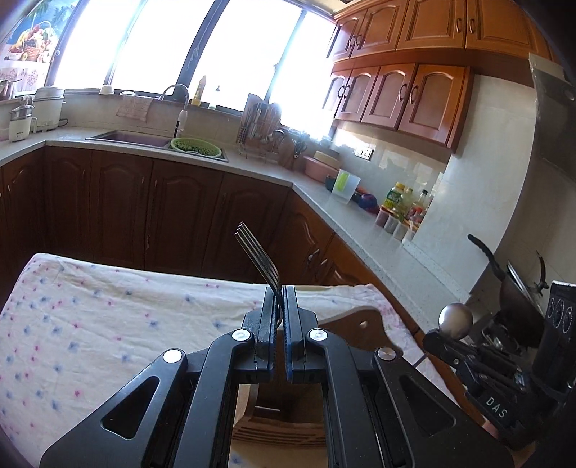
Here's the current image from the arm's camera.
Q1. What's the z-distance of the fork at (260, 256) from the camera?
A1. 0.118 m

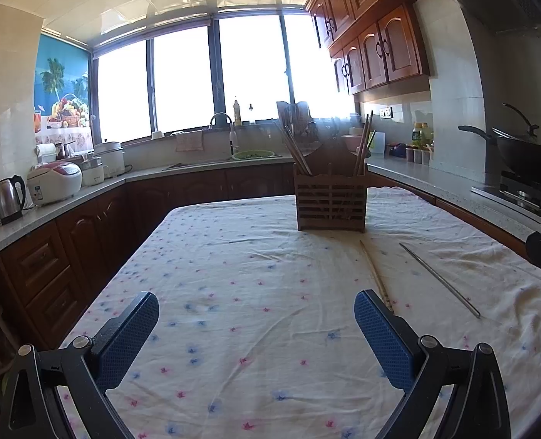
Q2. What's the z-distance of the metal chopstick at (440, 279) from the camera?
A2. 0.278 m

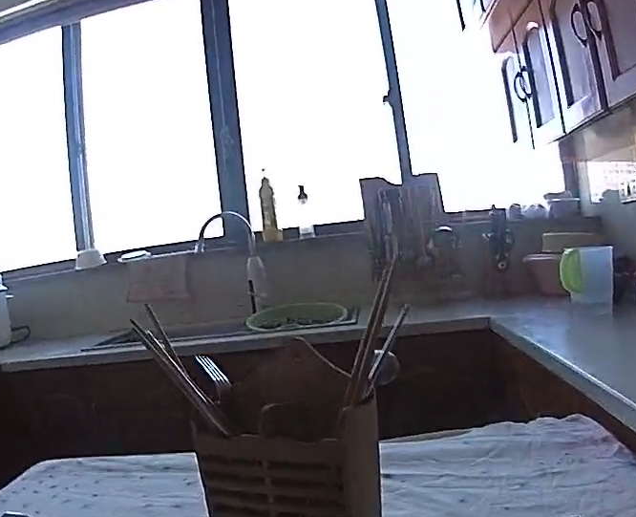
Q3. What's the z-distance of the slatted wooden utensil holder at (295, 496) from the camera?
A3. 0.450 m

